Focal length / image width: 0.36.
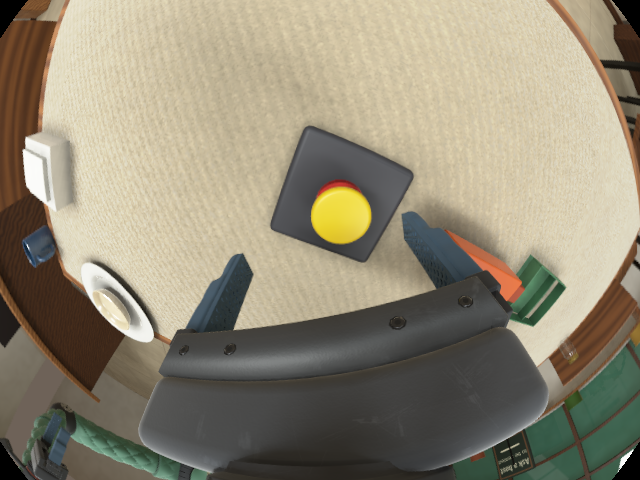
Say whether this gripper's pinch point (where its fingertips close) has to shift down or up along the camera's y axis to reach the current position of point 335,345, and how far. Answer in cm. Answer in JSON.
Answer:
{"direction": "down", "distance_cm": 2.3}

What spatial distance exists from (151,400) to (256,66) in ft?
0.821

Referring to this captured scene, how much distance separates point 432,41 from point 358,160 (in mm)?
154

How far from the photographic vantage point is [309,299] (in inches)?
12.03

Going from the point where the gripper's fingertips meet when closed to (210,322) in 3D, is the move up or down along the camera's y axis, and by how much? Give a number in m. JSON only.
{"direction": "down", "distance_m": 0.036}

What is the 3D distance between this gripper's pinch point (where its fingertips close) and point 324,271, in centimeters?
13.3

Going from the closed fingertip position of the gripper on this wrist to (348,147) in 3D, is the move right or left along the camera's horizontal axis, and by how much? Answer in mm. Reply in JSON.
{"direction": "right", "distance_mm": 24}

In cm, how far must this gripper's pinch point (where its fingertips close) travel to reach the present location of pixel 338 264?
12.6

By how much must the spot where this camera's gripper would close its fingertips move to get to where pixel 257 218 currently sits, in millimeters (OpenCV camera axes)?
(-72, -28, 96)

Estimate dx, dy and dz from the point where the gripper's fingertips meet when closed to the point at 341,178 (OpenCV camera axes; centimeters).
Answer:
(1.9, -6.3, 6.0)

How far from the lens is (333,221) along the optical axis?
7.53 inches

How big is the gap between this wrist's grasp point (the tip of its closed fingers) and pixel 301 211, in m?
0.088

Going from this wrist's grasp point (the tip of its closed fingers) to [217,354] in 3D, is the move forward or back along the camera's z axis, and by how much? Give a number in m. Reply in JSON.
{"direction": "back", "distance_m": 0.092}

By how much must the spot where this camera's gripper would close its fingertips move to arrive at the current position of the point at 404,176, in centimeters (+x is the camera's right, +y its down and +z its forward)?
(8.1, -6.6, 5.5)

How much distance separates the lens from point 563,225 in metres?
0.225

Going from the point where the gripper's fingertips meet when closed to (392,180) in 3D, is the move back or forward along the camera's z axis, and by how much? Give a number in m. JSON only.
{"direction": "forward", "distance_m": 0.058}

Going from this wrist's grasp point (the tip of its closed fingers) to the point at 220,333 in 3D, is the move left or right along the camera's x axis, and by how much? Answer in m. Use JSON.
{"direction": "left", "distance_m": 0.036}

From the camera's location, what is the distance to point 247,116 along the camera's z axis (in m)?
0.195

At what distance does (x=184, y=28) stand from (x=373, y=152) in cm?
25.5

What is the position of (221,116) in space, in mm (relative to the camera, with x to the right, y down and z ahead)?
(-100, -126, 194)
